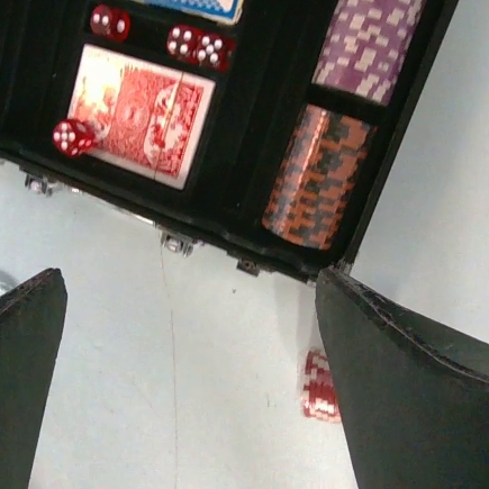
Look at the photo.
- Does the red die at (108,19) appear on the right-hand side relative to the gripper? Answer yes or no.
- no
- In the approach direction, what's the distance between the fingertips and the red die at (108,19)? Measure in mm.
- 196 mm
